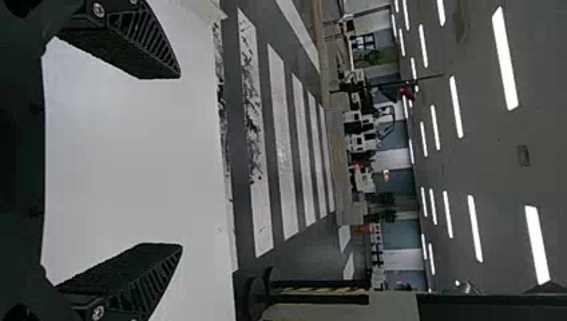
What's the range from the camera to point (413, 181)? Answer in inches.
around 531 in

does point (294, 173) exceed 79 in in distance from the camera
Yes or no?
yes

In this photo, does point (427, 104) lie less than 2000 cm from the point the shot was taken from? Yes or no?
yes

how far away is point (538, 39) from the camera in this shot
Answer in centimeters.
around 286 cm

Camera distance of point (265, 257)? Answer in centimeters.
around 263 cm

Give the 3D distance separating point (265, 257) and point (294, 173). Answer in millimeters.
around 1394 mm

